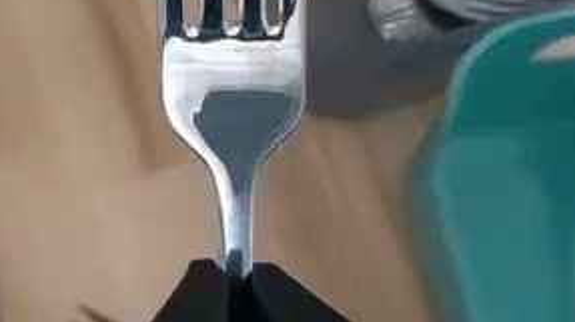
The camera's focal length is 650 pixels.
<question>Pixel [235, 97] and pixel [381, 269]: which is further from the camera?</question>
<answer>Pixel [381, 269]</answer>
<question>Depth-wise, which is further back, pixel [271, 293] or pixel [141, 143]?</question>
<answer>Pixel [141, 143]</answer>
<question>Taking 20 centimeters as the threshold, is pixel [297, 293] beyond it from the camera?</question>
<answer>No</answer>
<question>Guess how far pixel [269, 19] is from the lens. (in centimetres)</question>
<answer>10.9 centimeters</answer>
